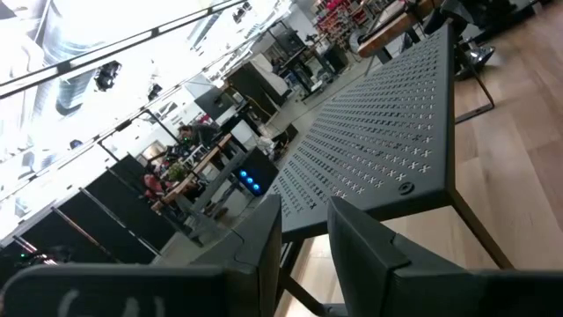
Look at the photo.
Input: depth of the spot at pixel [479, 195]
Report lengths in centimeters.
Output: Approximately 30.5 centimeters.
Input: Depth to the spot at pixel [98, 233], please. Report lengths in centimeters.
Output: Estimated at 336.4 centimeters.
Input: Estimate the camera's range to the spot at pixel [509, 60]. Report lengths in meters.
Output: That's 0.449 meters.
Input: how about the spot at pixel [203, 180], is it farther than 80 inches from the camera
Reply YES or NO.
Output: YES.
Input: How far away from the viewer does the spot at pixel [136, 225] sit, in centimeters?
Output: About 350.5 centimeters.
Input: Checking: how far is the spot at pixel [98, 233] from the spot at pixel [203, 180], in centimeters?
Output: Just about 138.8 centimeters.
